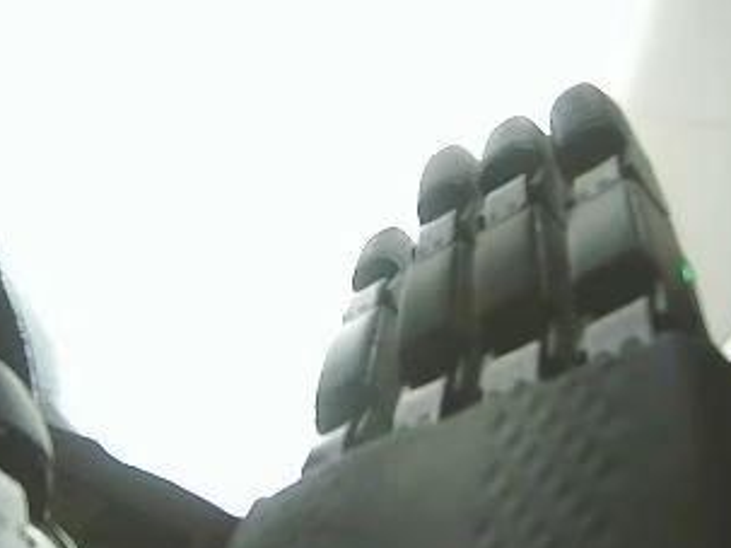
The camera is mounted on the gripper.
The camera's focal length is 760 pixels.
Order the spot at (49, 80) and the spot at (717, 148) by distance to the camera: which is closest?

The spot at (717, 148)

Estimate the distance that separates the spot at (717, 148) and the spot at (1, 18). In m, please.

Approx. 0.401 meters

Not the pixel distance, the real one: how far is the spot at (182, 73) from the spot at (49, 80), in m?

Approx. 0.109 meters

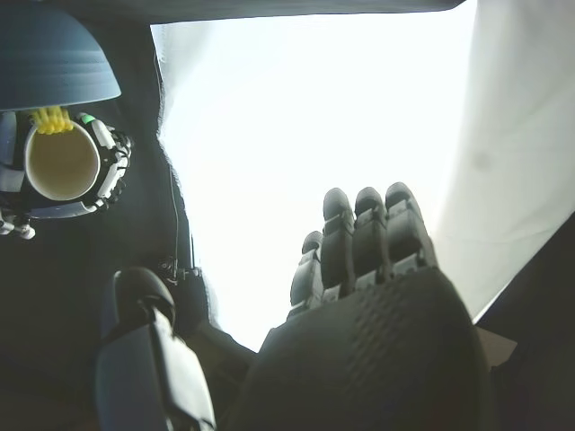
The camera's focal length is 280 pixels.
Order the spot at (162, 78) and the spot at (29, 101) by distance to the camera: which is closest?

The spot at (29, 101)

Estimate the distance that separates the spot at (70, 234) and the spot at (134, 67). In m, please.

Approx. 0.417 meters

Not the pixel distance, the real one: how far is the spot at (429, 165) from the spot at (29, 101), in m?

Approx. 0.312 meters

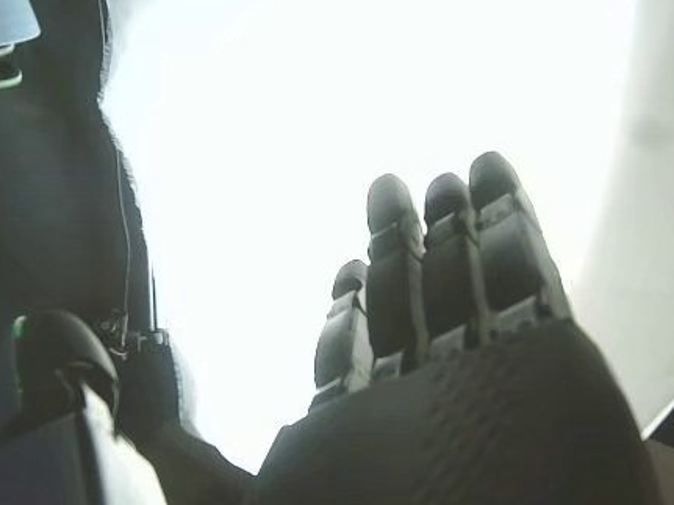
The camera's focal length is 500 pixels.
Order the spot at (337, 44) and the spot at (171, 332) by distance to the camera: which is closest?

The spot at (337, 44)

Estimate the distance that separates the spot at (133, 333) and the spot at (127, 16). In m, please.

Approx. 0.356 meters

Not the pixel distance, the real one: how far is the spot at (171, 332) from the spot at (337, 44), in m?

Approx. 0.461 meters

